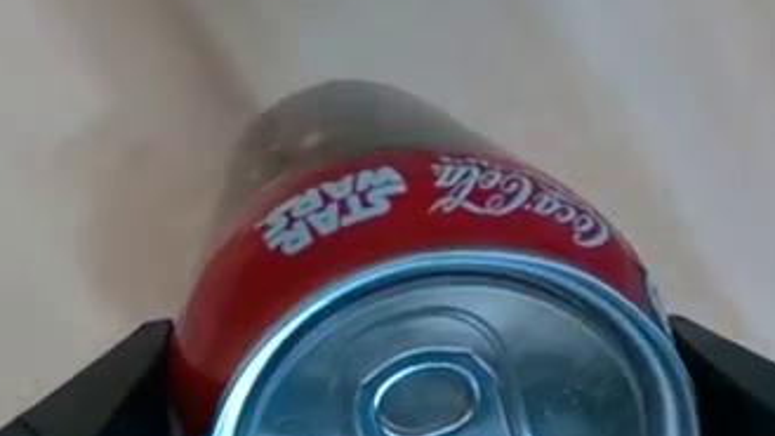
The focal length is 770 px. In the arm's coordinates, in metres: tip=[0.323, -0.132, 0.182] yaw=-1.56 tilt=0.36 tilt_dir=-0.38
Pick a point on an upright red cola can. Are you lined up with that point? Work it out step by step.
Upright red cola can: at (422, 399)
Going straight down, the gripper lands at: (410, 363)
Offset right in the image ~ -0.005 m
Offset up in the image ~ 0.001 m
Image right, in the arm's axes = (cos(yaw), sin(yaw)) = (cos(-1.56), sin(-1.56)) = (0.011, -1.000)
Image up, in the arm's axes = (-sin(yaw), cos(yaw)) = (1.000, 0.011)
Move = offset right * image right + offset up * image up = -0.005 * (0.011, -1.000) + 0.001 * (1.000, 0.011) = (0.001, 0.005) m
New position = tip + move = (0.323, -0.132) + (0.001, 0.005) = (0.324, -0.127) m
Distance to move = sqrt(0.001**2 + 0.005**2) = 0.005 m
Lined up (within 0.02 m)? 0.005 < 0.02, so yes
